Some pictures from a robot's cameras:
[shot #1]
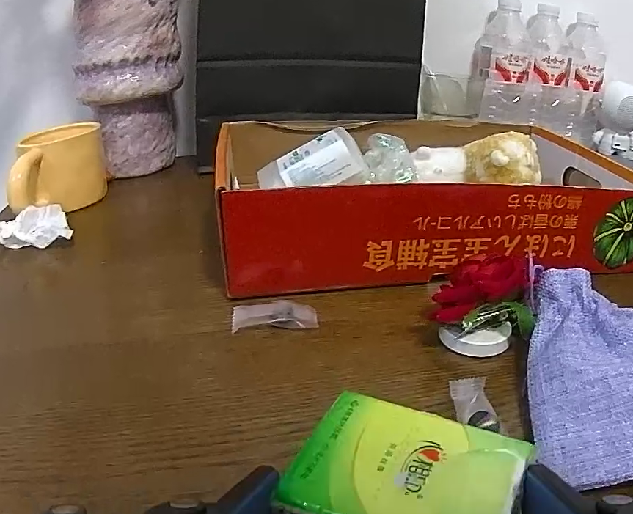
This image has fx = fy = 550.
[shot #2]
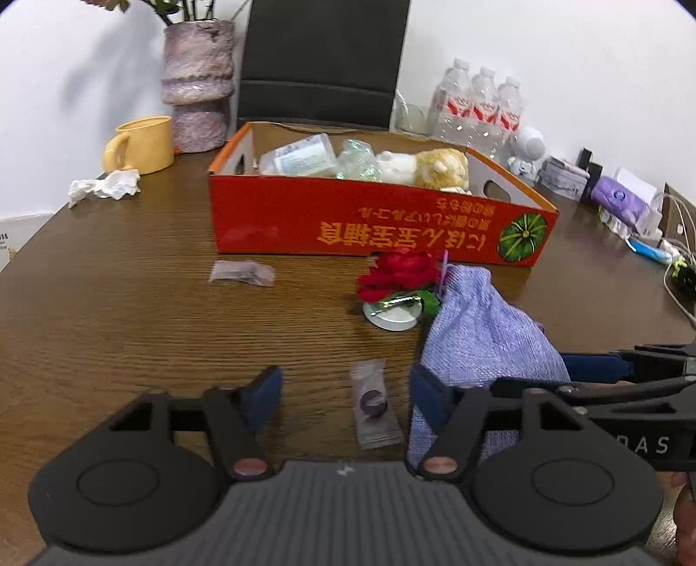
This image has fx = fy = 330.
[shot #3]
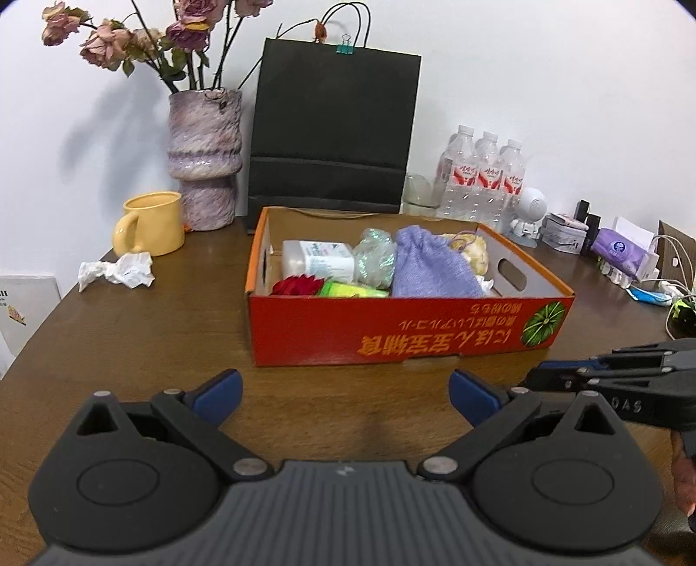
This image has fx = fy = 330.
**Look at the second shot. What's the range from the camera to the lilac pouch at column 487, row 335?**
It's about 18.7 centimeters away.

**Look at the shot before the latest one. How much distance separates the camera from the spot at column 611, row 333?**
That's 25.1 centimeters.

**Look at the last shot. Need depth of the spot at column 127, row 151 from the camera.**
50.9 centimeters.

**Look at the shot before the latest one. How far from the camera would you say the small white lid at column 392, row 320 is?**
Close to 21.3 centimeters.

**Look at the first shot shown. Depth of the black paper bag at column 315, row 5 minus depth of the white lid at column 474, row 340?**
by 28.9 centimeters

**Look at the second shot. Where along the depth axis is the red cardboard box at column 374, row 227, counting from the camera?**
Roughly 26.3 centimeters from the viewpoint.

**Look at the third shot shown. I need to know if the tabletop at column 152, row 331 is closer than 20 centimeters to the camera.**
No.

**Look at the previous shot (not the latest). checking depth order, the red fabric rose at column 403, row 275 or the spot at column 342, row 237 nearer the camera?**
The red fabric rose at column 403, row 275 is nearer the lens.

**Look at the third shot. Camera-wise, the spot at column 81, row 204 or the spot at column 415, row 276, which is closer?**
The spot at column 415, row 276 is closer.

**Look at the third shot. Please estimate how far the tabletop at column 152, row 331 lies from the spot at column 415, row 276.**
Around 28.7 centimeters.

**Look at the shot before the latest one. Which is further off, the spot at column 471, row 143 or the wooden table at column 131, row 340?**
The spot at column 471, row 143, it's more distant.

